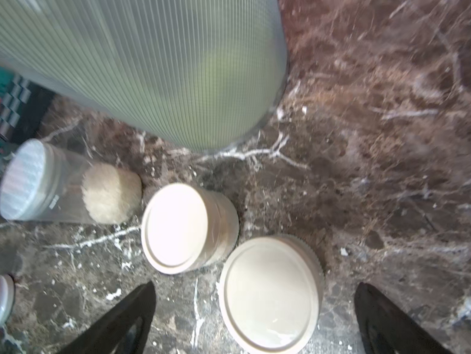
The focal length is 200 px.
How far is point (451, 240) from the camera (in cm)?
17.9
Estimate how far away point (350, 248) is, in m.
0.205
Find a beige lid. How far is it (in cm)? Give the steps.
Pixel: (270, 282)
Edges: (218, 294), (321, 294)
Apparent size = 321 − 218 = 103 px
Actual size ≈ 8.0 cm
Distance from the camera = focal length × actual size / apparent size = 200 × 8.0 / 103 = 15.5 cm
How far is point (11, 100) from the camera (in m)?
0.466
